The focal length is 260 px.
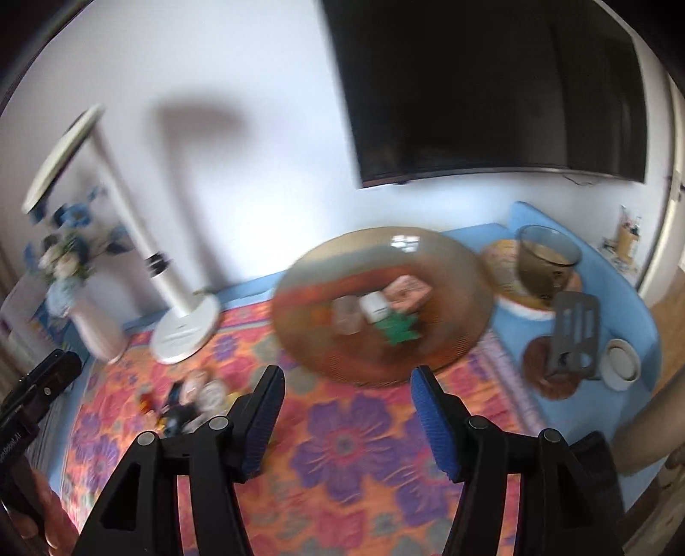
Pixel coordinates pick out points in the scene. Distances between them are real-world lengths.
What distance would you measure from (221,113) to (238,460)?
1.477 ft

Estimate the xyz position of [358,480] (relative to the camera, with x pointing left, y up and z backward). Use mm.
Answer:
(-12, -168, -210)

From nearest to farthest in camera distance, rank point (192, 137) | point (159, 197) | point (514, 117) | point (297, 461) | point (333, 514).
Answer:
1. point (333, 514)
2. point (297, 461)
3. point (514, 117)
4. point (192, 137)
5. point (159, 197)

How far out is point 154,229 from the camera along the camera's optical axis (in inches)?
15.60

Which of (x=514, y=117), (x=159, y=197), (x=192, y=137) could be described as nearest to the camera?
(x=514, y=117)

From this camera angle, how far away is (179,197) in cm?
37.6

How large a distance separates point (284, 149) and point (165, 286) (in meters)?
0.305

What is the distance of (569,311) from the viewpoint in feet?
0.667

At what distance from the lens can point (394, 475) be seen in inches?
8.15

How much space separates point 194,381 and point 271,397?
304mm

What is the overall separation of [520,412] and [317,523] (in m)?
0.232

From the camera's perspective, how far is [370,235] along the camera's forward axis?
397 mm

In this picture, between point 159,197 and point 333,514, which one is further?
point 159,197

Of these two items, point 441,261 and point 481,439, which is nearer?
point 481,439

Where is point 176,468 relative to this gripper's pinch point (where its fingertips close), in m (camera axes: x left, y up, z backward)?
(0.054, -0.015, 0.072)

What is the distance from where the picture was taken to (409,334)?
1.036ft

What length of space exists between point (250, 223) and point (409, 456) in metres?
0.433

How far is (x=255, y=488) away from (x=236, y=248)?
1.329ft

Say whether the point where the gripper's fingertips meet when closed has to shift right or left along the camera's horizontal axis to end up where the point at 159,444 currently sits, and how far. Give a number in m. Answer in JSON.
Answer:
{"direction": "left", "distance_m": 0.060}

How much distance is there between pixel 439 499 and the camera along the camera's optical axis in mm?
178

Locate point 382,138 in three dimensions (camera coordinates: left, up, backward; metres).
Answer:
(-0.048, 0.213, -0.291)

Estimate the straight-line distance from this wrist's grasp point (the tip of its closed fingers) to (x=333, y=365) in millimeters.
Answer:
158

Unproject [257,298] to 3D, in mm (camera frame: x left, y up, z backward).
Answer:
(153, 9, -438)

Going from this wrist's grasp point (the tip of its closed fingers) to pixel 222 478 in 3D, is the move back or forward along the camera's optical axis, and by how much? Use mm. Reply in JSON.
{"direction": "back", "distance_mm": 78}

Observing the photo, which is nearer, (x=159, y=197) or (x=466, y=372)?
(x=466, y=372)

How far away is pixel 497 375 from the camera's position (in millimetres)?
259

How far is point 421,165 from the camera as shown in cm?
31.9
